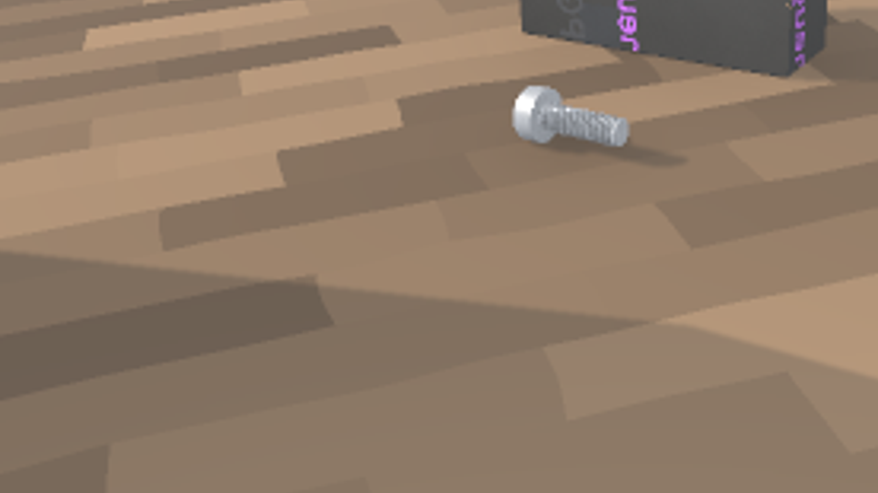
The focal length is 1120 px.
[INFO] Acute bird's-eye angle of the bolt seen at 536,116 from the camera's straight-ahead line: 45°
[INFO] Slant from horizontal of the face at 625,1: 90°
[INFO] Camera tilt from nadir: 61°
